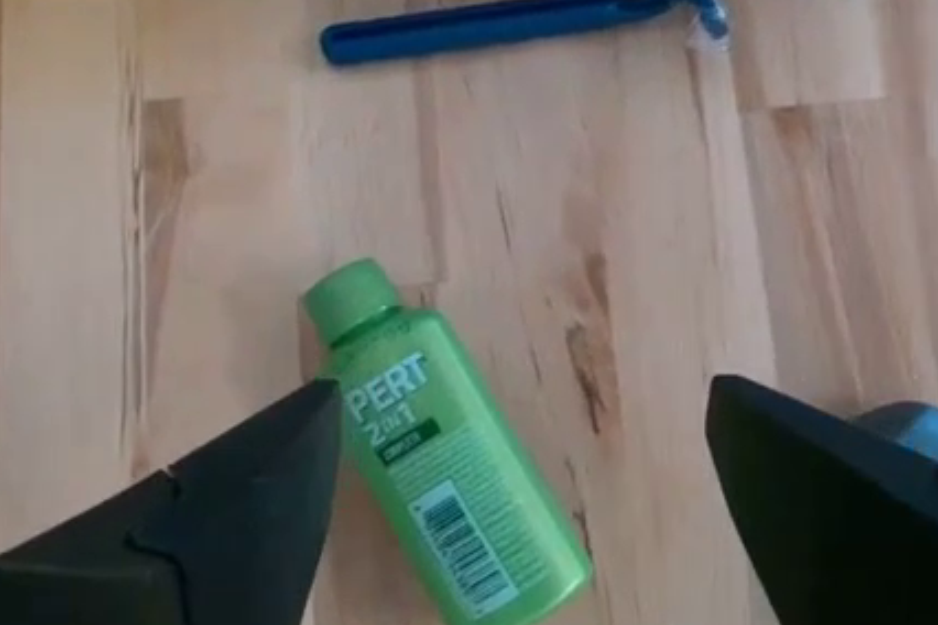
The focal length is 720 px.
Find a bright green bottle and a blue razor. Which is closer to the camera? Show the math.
Bright green bottle: pixel (439, 454), depth: about 17.0 cm
Blue razor: pixel (522, 16), depth: about 20.4 cm
Comparison: 17.0 < 20.4
Answer: bright green bottle
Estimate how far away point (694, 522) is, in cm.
19.0
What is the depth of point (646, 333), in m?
0.198
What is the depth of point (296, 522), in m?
0.085
